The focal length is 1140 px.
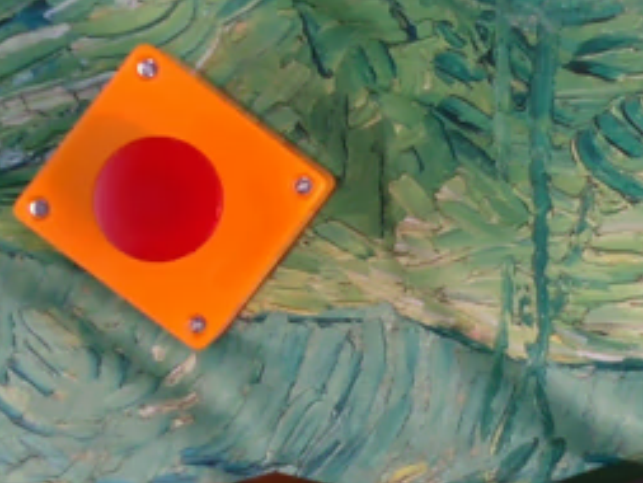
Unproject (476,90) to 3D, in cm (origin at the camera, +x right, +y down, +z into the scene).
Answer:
(5.9, -5.8, 43.4)

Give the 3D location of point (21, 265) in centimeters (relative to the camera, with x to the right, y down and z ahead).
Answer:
(-11.3, 0.9, 45.7)

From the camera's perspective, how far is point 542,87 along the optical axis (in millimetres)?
432

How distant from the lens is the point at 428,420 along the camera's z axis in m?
0.446

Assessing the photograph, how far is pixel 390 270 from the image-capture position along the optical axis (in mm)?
443

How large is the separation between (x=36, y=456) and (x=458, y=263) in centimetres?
17.8

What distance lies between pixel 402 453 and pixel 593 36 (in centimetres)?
17.7

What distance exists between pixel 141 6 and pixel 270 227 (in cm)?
11.6

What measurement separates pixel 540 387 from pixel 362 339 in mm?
71

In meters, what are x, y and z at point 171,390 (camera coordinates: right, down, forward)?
(-0.057, 0.057, 0.454)

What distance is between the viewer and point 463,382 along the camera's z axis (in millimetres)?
443

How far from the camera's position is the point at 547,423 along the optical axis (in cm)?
44.0

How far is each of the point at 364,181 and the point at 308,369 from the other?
7.6 centimetres

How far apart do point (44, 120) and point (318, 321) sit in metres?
0.130

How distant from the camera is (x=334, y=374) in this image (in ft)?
1.472

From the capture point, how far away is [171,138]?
36.6 centimetres

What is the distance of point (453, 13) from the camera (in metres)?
0.434

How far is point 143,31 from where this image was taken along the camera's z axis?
446 millimetres
